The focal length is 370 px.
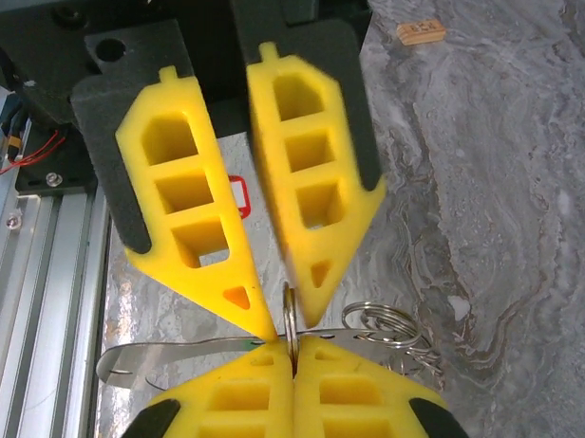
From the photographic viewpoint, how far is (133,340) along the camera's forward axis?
0.933 feet

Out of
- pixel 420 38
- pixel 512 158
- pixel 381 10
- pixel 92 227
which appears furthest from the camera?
pixel 381 10

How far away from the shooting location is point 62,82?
9.0 centimetres

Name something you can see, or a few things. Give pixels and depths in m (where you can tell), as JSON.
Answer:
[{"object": "flat silvery blade", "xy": [165, 358], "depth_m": 0.276}, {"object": "thin silvery keyring", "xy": [290, 311]}]

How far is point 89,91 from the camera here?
0.08m

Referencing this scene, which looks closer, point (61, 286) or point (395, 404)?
point (395, 404)

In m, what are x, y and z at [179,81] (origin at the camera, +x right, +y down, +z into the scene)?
(-0.024, -0.030, 0.079)

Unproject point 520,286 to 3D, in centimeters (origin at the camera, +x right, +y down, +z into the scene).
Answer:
(20.4, 6.1, 33.0)

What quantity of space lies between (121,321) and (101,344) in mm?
21

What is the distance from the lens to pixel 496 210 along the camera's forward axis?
1.218 ft

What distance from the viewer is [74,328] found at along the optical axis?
0.29 m

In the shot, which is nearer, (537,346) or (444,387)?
(444,387)

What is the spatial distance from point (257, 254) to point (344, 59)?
0.26 meters

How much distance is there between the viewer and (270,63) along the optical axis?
0.08 metres

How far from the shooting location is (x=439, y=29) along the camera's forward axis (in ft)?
1.67

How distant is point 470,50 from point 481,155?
0.20 m

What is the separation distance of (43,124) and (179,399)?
40.5 centimetres

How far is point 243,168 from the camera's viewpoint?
377 mm
